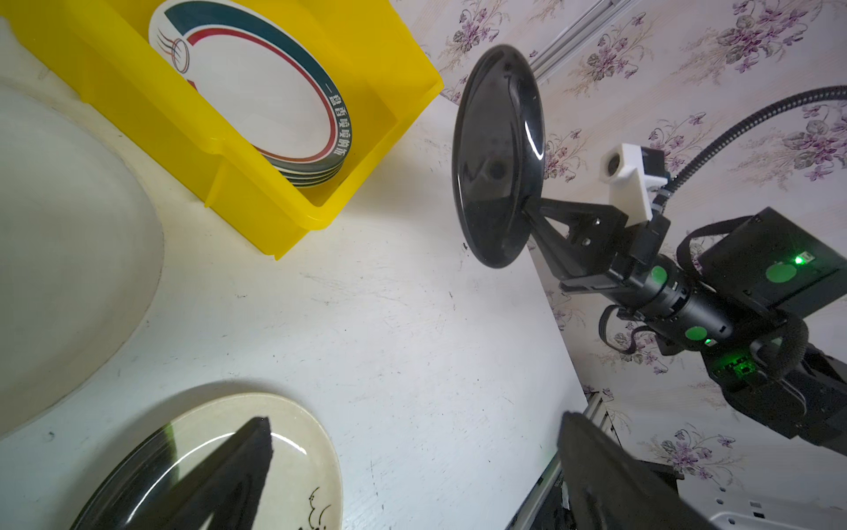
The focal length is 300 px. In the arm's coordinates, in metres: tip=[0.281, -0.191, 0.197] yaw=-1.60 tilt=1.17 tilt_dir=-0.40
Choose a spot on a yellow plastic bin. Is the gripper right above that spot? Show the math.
Yellow plastic bin: pixel (86, 37)
Where the gripper would land: (243, 451)
Offset right in the image ~ -0.153 m
Offset up in the image ~ 0.174 m
Image right, in the arm's axes = (cos(yaw), sin(yaw)) = (cos(-1.60), sin(-1.60)) = (-0.029, -1.000)
Image up, in the arm's axes = (-sin(yaw), cos(yaw)) = (1.000, -0.029)
Move = offset right * image right + offset up * image up = -0.153 * (-0.029, -1.000) + 0.174 * (1.000, -0.029) = (0.178, 0.148) m
Goal = tip + move = (0.281, -0.191) + (0.178, 0.148) = (0.459, -0.043) m
Distance to move = sqrt(0.178**2 + 0.148**2) = 0.231 m
Lined up (within 0.02 m)? 0.231 >= 0.02, so no
